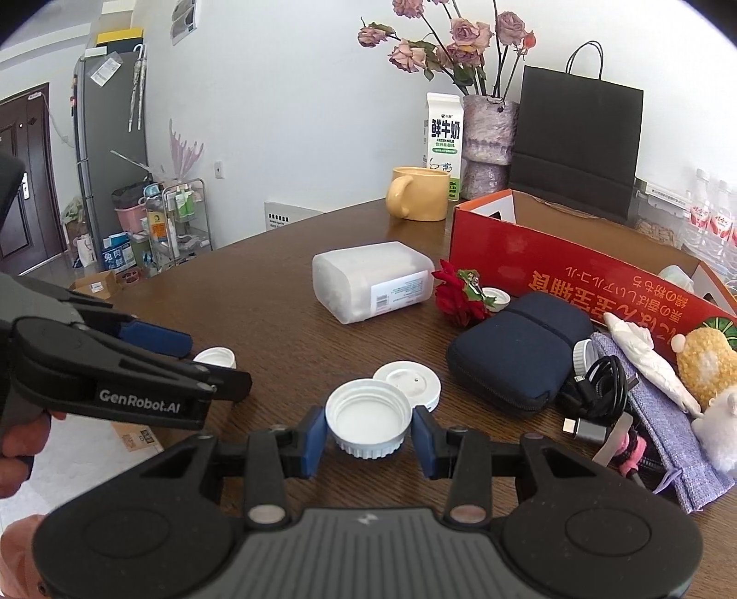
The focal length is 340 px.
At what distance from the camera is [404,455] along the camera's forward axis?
165 mm

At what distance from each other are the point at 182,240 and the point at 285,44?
1.178 metres

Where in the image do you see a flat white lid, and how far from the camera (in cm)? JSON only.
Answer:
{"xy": [409, 378], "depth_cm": 20.2}

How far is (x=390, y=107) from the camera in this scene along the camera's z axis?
0.800 meters

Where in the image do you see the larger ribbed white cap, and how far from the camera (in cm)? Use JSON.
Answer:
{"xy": [367, 419], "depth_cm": 14.3}

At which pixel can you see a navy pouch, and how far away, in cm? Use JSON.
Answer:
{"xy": [515, 355], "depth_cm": 19.1}

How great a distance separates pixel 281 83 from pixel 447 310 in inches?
47.34

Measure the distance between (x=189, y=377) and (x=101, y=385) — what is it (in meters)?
0.040

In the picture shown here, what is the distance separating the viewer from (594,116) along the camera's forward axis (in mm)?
437

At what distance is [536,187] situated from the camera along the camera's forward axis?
22.90 inches

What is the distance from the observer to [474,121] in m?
0.581

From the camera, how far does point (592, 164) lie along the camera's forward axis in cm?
48.5

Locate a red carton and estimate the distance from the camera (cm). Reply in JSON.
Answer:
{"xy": [575, 262], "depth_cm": 25.6}

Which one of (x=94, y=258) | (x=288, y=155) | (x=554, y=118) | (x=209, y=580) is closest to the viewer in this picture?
(x=209, y=580)

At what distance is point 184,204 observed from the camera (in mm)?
1394

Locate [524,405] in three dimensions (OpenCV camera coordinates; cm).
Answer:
(8.5, 4.0, 17.1)

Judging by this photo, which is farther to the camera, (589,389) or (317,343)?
(317,343)

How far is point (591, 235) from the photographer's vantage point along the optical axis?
1.346ft

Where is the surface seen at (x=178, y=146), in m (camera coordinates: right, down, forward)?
(-1.128, -1.104, 1.579)

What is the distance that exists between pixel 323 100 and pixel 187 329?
3.257 ft

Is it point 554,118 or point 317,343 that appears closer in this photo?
point 317,343
